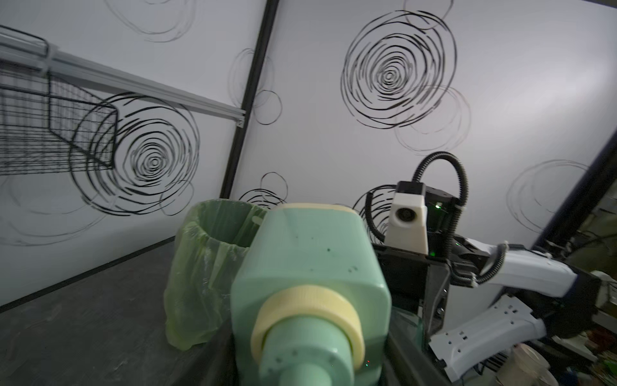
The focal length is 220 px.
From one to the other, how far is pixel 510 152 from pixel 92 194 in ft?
3.476

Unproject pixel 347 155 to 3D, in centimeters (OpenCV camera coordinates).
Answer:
(14.2, -12.6, 74.0)

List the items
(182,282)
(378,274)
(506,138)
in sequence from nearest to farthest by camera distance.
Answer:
(378,274), (182,282), (506,138)

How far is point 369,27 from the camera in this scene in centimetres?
66.3

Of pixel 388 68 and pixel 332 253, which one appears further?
pixel 388 68

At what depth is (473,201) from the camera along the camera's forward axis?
0.645 metres

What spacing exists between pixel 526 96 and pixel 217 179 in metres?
0.993

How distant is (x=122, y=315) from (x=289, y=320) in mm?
574

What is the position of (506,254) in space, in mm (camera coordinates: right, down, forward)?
(325, 91, 350)

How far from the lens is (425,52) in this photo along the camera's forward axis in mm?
627

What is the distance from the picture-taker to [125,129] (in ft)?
1.601

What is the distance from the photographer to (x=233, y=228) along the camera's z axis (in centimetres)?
53.8

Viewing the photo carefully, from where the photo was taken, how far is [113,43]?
405 mm

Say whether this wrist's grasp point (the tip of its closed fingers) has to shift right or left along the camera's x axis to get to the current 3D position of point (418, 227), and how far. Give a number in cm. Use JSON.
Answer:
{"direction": "right", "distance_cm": 12.7}

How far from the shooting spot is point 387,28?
64.9 centimetres

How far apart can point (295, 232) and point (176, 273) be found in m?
0.350

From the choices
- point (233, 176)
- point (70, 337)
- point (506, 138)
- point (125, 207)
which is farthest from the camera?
point (233, 176)

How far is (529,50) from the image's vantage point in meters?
0.558

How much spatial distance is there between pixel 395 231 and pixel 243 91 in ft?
2.434

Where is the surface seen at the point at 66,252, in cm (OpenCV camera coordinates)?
(-52.7, 11.8, 47.0)

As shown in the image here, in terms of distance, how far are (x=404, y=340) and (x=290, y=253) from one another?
0.047 m

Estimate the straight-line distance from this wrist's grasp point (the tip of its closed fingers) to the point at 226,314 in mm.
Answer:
317

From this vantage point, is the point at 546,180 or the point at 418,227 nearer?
the point at 418,227

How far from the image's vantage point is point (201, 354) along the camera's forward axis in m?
0.067

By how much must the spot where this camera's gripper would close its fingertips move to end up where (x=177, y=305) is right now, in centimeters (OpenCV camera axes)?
(-20.9, 11.7, 25.2)

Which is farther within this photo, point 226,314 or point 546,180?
point 546,180

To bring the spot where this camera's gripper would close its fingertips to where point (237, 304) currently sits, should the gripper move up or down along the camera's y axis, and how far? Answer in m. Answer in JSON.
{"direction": "up", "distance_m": 0.017}
